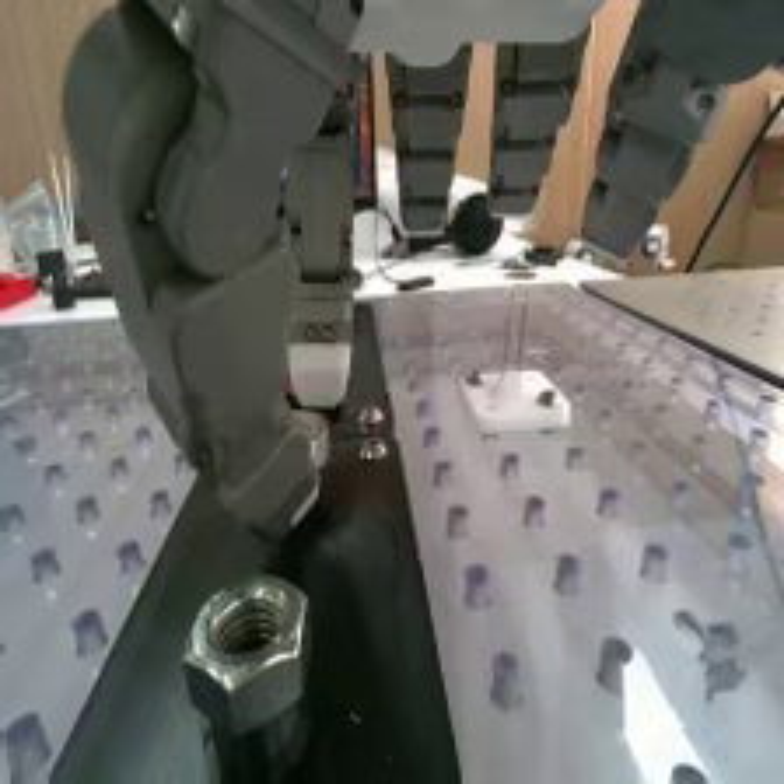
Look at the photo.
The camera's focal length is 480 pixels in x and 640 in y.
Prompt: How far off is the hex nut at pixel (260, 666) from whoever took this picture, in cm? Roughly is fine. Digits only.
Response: 7

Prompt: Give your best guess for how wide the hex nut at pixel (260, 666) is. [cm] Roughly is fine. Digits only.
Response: 2

